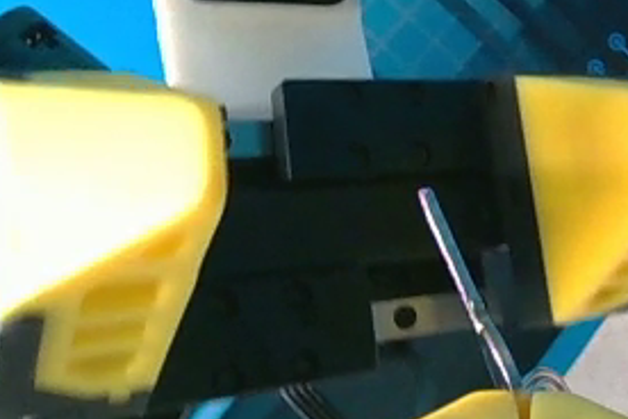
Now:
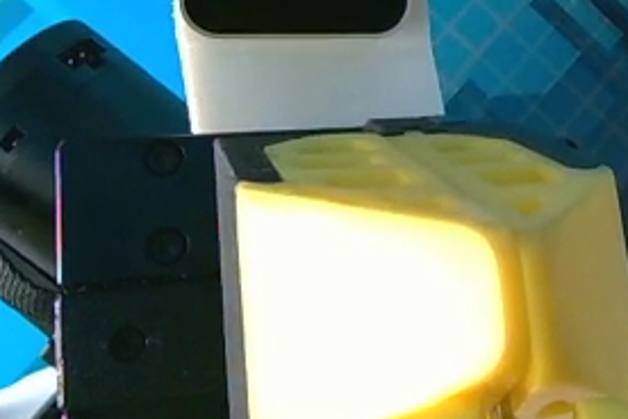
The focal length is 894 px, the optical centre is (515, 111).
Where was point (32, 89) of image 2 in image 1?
moved
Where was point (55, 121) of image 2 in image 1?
moved
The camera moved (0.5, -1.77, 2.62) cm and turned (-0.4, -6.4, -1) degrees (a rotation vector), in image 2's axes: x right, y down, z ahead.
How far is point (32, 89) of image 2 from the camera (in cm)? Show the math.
Match in image 1: it moved, so can't triangulate
Depth by eye ≈ 21.3 cm
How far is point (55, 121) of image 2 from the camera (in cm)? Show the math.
Match in image 1: it moved, so can't triangulate
Depth by eye ≈ 21.4 cm
